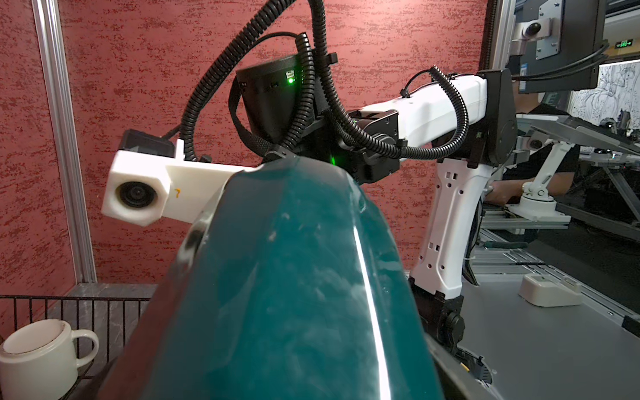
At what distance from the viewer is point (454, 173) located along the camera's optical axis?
1.490 feet

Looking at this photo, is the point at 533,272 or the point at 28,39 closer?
the point at 28,39

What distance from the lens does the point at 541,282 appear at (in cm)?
76.5

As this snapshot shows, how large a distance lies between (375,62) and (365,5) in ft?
0.39

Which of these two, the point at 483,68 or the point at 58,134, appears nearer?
the point at 58,134

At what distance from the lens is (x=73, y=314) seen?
0.57 meters

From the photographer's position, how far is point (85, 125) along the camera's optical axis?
63.1 centimetres

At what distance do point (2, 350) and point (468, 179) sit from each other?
0.67 m

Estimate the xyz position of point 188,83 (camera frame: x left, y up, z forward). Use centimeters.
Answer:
(31.6, 26.0, 64.8)

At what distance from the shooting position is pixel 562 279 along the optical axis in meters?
0.81

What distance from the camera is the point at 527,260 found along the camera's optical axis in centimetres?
98.0

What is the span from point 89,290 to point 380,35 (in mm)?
900

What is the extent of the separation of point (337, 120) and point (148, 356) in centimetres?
21.9

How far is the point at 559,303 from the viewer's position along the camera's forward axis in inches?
30.03

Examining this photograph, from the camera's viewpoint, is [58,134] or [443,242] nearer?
[443,242]

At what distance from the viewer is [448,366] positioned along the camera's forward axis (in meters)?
0.09

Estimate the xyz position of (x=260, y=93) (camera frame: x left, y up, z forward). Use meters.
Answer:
(0.046, 0.075, 0.211)

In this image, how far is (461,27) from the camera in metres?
0.72

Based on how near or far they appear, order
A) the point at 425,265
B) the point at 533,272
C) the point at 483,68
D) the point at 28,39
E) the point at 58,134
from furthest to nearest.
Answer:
1. the point at 533,272
2. the point at 483,68
3. the point at 58,134
4. the point at 28,39
5. the point at 425,265

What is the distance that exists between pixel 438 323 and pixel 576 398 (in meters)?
0.27

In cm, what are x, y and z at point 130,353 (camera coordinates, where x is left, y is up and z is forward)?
(4.3, -3.2, 6.2)

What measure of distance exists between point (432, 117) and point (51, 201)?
0.80 m

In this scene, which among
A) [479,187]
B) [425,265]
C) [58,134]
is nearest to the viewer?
[479,187]
